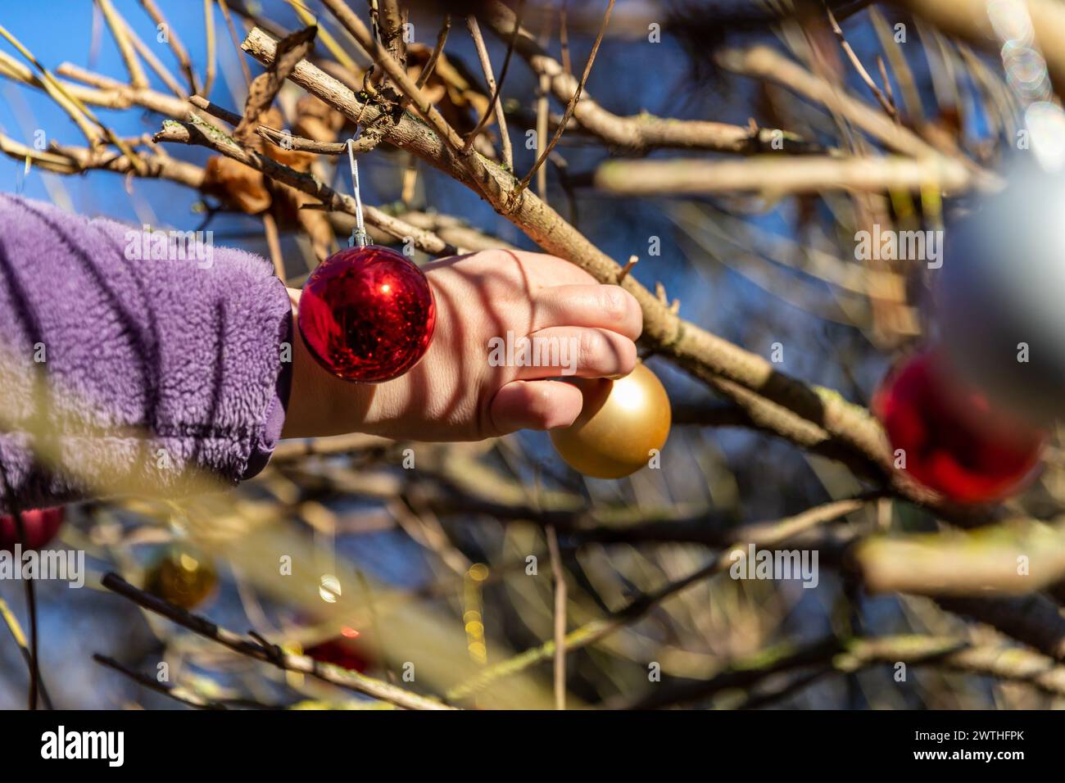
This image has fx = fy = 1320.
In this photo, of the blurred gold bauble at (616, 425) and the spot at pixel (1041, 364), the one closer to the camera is the spot at pixel (1041, 364).
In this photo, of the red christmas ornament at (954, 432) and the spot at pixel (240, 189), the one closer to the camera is the red christmas ornament at (954, 432).
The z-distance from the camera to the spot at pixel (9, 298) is 16.9 inches.
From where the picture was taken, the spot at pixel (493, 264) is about 19.1 inches away.
